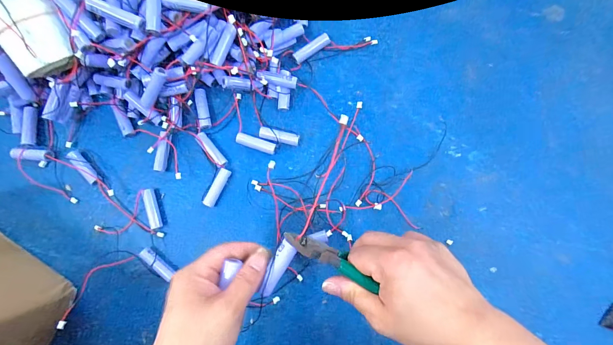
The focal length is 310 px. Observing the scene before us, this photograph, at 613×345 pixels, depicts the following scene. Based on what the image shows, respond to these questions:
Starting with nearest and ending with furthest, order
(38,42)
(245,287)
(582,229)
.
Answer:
(245,287), (38,42), (582,229)

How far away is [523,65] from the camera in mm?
382

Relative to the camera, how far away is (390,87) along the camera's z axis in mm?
381

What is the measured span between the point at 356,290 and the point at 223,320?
98 millimetres

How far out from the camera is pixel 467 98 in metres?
0.38

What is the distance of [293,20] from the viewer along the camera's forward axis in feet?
1.26

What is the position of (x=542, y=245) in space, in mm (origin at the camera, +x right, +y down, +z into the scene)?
(280, 87, 362)

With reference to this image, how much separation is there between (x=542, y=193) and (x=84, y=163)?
22.23 inches

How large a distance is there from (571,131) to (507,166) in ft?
0.29

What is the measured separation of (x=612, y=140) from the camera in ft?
1.20

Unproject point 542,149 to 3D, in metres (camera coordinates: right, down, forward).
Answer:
(0.289, -0.029, 0.373)

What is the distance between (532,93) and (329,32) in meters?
0.27

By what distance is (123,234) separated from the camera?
0.38 m

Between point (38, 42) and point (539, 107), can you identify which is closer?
point (38, 42)

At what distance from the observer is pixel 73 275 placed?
0.37 metres

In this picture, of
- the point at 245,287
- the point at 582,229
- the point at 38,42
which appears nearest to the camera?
the point at 245,287

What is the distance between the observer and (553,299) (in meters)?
0.35

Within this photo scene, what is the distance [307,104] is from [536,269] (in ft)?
1.10

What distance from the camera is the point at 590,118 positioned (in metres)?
0.37

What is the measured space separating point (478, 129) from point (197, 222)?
1.202 feet

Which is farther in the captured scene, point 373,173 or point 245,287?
point 373,173

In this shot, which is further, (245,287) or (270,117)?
(270,117)

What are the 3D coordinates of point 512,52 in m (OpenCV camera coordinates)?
(0.259, -0.151, 0.384)
